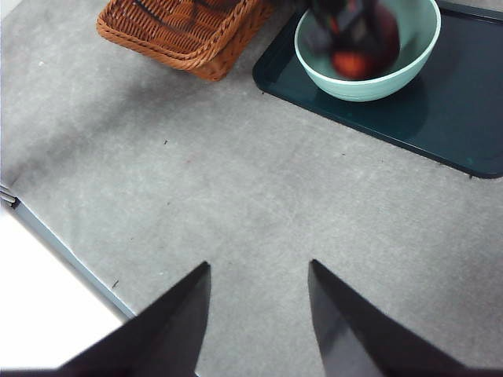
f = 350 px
Left/right offset of the dark tray at (x=446, y=117) with respect to the end effector in m? Roughly is fine. Digits only. Positive means right.
Answer:
+0.16
So is the teal bowl at (x=418, y=16) left of the fingers, or right of them?
Answer:
right
How far should I advance the hand so its fingertips are level with the dark tray at (x=446, y=117) in m? Roughly is fine. Digits only.
Answer:
0.21
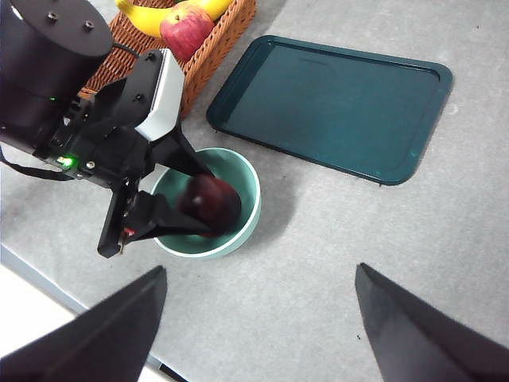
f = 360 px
Left/right offset of the dark green tray at (x=352, y=111) with respect to the end effector in m? Roughly is fine. Digits only. Count right as positive.
Answer:
+0.11
So is the red apple at (x=186, y=25) left of the fingers, or right of them?
Answer:
left
How far should I advance the hand so its fingertips are level with the teal bowl at (x=228, y=165) in m? Roughly is fine. Digits only.
Answer:
0.25
